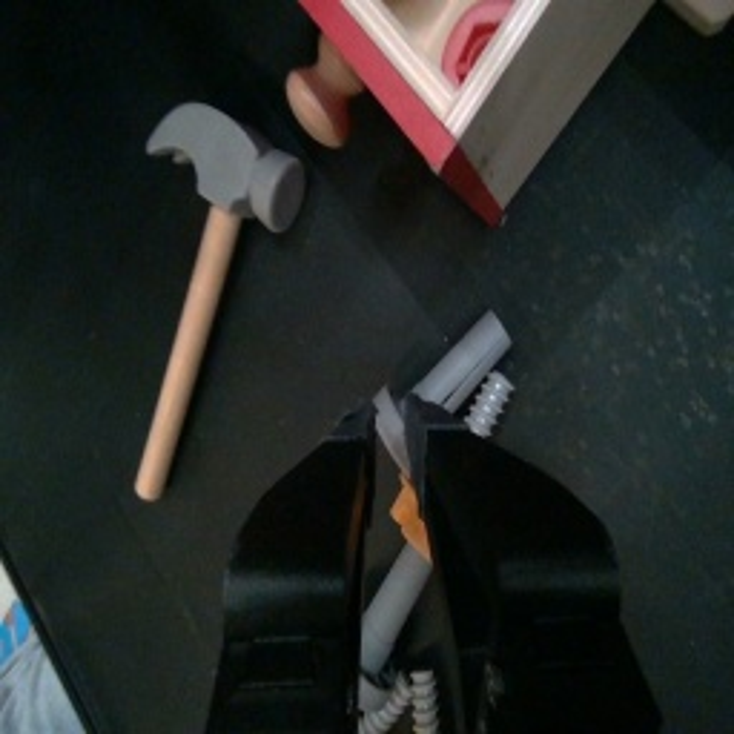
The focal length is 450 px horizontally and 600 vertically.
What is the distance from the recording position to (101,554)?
279mm

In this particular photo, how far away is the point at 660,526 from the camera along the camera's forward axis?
172 millimetres

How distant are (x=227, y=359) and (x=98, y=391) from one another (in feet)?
0.323

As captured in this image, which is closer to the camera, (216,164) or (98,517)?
(216,164)

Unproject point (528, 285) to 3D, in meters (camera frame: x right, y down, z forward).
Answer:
(0.066, -0.026, 0.184)

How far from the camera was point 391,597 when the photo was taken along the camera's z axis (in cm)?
19.5

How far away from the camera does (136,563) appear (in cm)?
26.8

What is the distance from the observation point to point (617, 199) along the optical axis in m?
0.171

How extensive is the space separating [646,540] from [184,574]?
23.1 cm

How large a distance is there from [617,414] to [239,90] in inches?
8.25

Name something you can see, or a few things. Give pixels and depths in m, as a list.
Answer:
- grey nail [399, 594]: 0.194 m

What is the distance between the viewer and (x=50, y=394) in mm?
290

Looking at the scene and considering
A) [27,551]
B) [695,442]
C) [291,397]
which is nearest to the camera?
[695,442]

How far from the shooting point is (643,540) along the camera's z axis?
17.5cm

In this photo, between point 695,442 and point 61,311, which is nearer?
point 695,442

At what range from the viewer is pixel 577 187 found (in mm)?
175

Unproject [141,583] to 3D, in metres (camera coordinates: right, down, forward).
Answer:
(-0.134, 0.096, 0.267)

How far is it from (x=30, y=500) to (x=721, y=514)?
38.5cm
